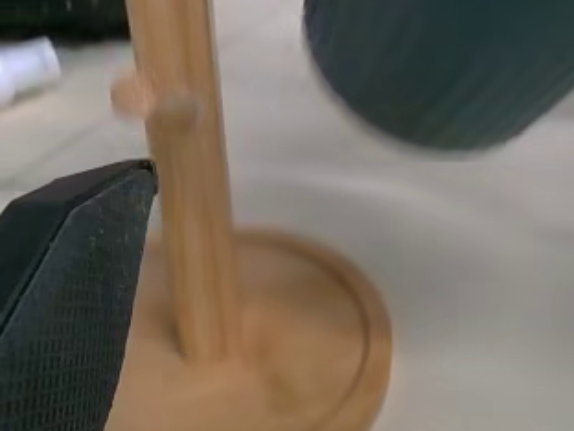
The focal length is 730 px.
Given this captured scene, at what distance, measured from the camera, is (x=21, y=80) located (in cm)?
42.3

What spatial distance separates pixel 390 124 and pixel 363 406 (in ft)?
0.345

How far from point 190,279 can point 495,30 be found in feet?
0.440

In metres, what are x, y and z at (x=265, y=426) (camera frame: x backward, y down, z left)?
(-0.238, 0.066, 0.006)

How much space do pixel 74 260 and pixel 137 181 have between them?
2.2 centimetres

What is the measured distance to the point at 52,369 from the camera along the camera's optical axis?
0.232 feet

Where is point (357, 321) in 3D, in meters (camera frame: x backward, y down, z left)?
(-0.272, 0.039, -0.026)

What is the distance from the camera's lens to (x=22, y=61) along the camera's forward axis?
422mm

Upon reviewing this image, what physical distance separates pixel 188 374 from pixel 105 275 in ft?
0.585

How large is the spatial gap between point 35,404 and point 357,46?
126 mm

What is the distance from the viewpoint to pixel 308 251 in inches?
11.93

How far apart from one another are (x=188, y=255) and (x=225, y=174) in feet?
0.093

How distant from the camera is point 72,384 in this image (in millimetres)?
75

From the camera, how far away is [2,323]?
0.064 metres

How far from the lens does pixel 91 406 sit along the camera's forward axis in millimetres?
79

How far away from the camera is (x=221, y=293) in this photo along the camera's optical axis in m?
0.243

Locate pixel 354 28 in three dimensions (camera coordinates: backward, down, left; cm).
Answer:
(-16.9, -4.5, -1.6)

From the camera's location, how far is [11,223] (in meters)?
0.075
